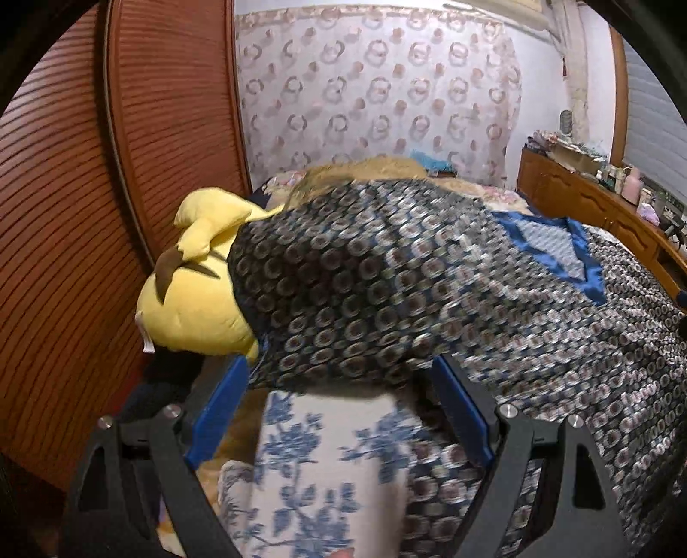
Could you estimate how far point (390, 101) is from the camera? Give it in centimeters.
About 156.4 centimeters
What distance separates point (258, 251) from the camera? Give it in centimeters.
About 21.8 centimeters
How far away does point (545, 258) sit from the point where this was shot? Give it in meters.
About 0.259 meters
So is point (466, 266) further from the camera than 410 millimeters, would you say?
Nope
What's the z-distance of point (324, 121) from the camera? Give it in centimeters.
About 168.4 centimeters
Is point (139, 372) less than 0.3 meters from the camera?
Nope
